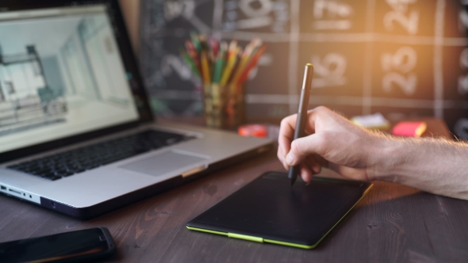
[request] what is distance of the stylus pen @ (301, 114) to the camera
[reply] It's about 91.6 cm away.
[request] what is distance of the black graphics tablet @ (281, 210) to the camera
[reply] It's about 82.7 cm away.
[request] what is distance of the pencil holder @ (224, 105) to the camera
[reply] It's about 124.4 cm away.
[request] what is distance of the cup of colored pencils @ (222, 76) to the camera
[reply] It's about 124.3 cm away.
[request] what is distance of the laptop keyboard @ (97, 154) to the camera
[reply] It's about 100.6 cm away.
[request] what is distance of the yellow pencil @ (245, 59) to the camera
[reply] It's about 122.8 cm away.
